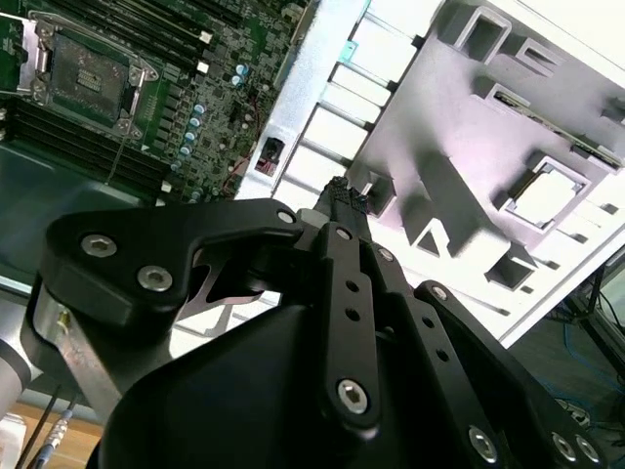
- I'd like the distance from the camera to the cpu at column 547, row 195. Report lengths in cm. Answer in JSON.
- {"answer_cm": 35.9}
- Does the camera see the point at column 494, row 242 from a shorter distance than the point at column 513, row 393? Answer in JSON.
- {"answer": false}
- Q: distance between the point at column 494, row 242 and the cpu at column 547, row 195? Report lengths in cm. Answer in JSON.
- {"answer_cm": 16.3}
